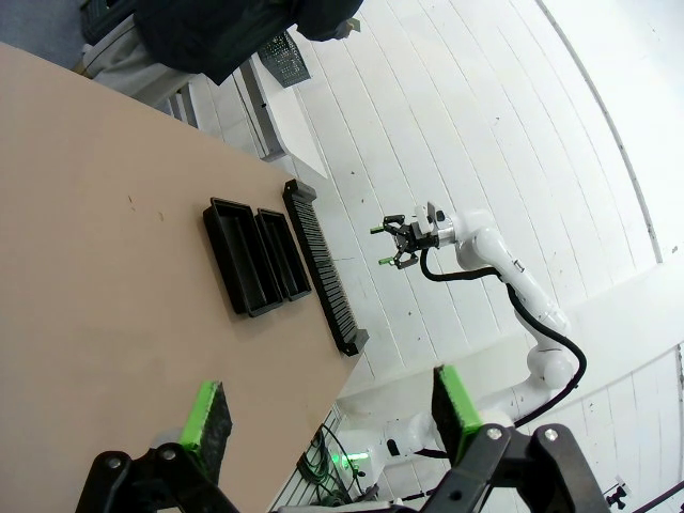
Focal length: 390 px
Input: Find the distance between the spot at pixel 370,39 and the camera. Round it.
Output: 2.1 m
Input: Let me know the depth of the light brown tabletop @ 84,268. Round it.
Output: 0.3 m
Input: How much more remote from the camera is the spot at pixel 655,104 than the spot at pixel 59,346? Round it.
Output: 1.4 m
